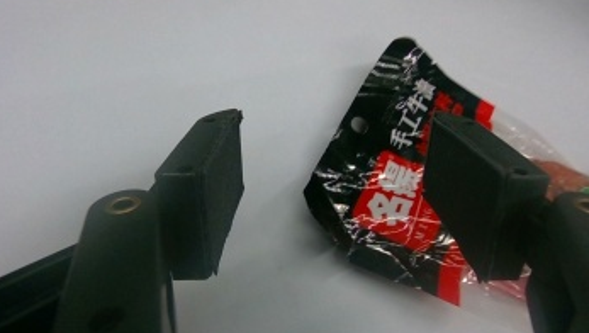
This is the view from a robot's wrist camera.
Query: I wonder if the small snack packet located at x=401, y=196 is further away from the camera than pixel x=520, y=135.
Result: No
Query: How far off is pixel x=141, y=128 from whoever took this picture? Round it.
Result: Approx. 0.16 m
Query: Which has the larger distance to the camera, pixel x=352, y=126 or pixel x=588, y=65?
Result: Pixel x=588, y=65
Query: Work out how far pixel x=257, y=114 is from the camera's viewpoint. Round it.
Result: Approx. 0.17 m
